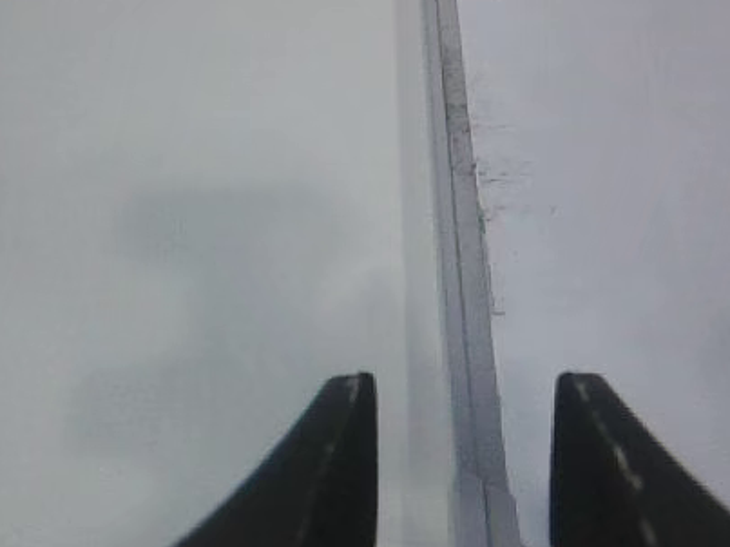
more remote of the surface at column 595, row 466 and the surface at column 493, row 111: The surface at column 493, row 111.
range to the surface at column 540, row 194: 38.7 centimeters.
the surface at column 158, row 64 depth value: 45.3 centimeters.
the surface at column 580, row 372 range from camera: 33.6 centimeters.
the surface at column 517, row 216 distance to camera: 38.1 centimeters.
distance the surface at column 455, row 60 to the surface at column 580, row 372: 18.2 centimeters.
